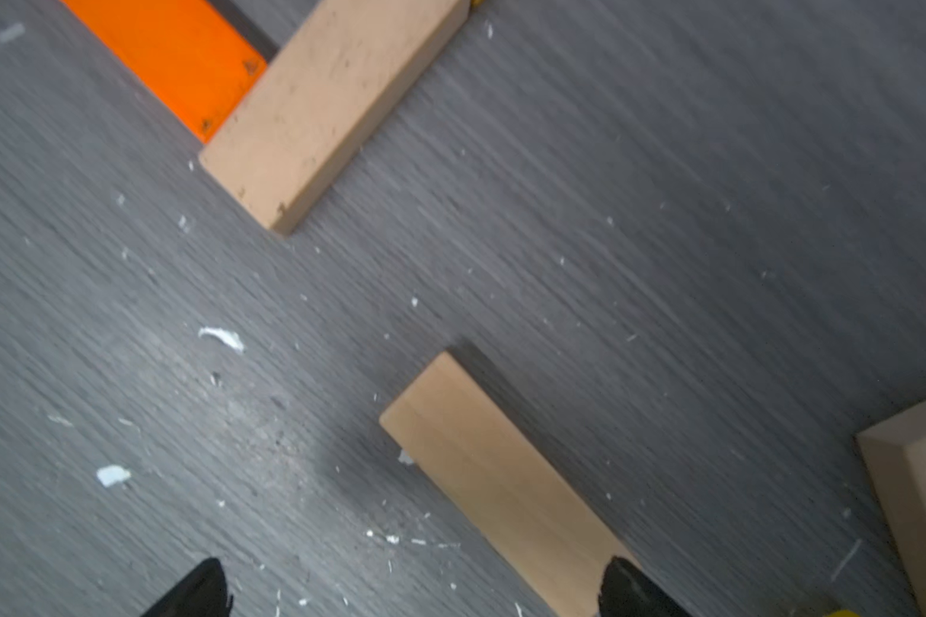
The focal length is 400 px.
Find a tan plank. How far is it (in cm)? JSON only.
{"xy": [444, 422], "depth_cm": 12.3}
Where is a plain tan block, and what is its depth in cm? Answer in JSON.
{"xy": [369, 39], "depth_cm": 11.4}
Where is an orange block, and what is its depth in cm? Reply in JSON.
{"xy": [168, 34], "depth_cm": 11.7}
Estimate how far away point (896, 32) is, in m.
0.123
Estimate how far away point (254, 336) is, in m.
0.136
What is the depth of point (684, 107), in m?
0.126
